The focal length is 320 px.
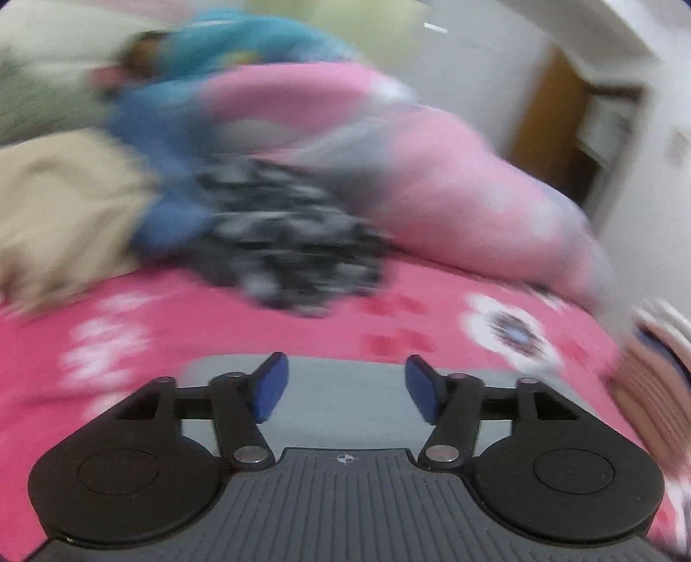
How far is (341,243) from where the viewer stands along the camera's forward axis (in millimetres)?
450

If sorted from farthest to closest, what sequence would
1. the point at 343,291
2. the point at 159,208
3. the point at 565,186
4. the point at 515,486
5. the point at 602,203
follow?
the point at 565,186 → the point at 602,203 → the point at 343,291 → the point at 159,208 → the point at 515,486

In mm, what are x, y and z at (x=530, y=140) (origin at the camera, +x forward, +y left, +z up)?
(1928, -1345, 1047)

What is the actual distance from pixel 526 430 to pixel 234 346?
27.6 centimetres

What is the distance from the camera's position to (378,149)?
1.690 ft

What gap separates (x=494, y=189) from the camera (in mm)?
621

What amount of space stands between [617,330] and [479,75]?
199.7 centimetres

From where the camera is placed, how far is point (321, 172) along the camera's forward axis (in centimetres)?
51.5

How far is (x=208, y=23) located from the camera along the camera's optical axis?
517 mm

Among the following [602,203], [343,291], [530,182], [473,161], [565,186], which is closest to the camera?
[343,291]

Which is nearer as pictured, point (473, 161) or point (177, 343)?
point (177, 343)

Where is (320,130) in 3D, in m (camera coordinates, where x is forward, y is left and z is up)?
(0.514, 0.044, 0.263)

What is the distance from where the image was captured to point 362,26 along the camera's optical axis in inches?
60.91

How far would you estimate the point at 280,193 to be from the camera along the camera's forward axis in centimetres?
45.1

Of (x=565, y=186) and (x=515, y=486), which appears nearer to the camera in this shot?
(x=515, y=486)

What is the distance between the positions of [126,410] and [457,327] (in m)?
0.49

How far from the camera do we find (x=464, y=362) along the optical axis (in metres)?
0.42

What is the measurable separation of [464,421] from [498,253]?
2.165 ft

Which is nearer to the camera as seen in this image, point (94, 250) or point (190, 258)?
point (94, 250)

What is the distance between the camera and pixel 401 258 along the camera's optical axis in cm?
62.4

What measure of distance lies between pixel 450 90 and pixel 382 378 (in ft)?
7.96

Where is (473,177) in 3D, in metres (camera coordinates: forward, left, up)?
(0.587, -0.253, 0.211)

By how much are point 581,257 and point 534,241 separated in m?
0.32
